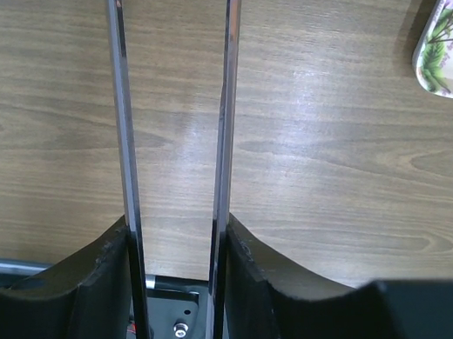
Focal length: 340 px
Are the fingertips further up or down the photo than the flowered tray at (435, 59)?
down

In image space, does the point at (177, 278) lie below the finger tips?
yes

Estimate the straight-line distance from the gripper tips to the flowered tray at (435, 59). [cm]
21.0 centimetres

